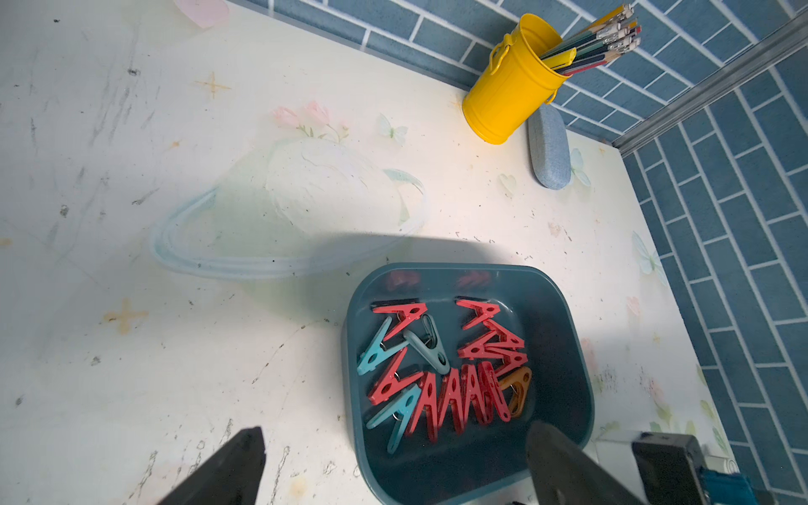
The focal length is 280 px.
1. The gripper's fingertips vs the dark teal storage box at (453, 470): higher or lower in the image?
Higher
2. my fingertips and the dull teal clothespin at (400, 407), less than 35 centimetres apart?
Yes
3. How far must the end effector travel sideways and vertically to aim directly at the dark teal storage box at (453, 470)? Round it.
5 centimetres right; 16 centimetres down
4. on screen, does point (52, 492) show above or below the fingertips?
Below
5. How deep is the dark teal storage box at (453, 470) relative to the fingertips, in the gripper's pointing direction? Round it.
8 centimetres
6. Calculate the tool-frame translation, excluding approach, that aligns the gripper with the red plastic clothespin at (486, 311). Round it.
10 centimetres right; 10 centimetres down
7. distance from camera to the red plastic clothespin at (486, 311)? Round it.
32 centimetres
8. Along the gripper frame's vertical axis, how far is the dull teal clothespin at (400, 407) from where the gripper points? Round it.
13 centimetres down
